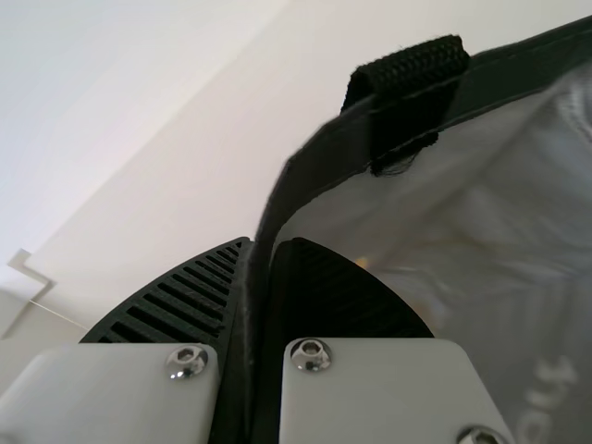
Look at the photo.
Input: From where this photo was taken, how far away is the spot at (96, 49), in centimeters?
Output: 39.3 cm.
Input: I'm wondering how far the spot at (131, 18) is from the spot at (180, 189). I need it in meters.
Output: 0.192 m.
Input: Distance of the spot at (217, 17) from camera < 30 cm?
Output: No.
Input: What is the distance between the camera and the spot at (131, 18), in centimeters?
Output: 37.6 cm.
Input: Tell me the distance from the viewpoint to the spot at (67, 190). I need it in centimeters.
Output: 47.3 cm.
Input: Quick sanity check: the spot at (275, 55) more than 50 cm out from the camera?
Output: No.
